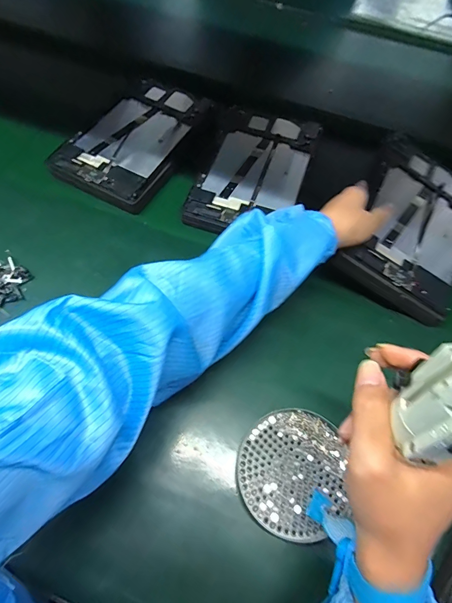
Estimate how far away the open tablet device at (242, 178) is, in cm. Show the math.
Edges: (258, 115), (216, 233)
Real size ~ 18.9 cm
Size in pixels = sqrt((258 - 216)**2 + (233 - 115)**2) = 125 px
Focal length ~ 360 px
Depth = focal length * real size / size in pixels = 360 * 18.9 / 125 = 54.4 cm
